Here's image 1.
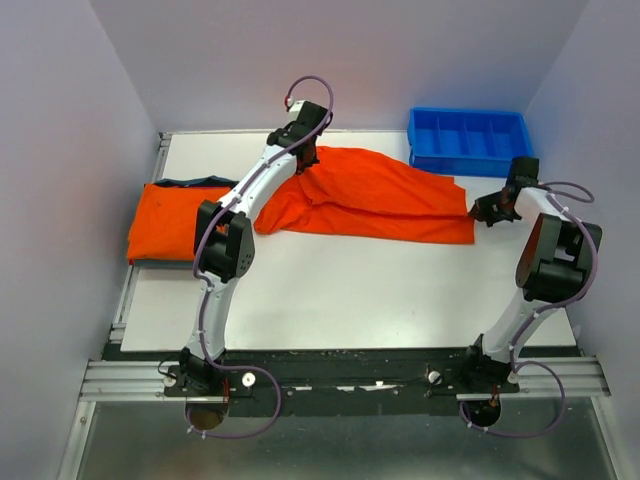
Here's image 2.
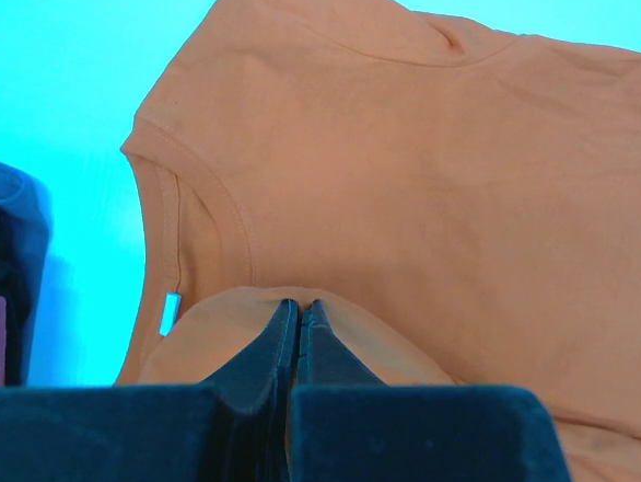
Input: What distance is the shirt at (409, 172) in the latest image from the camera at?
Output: about 27.4 centimeters
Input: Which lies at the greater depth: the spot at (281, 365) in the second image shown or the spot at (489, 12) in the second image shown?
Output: the spot at (489, 12) in the second image shown
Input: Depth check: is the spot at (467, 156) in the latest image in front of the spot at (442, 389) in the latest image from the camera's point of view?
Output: no
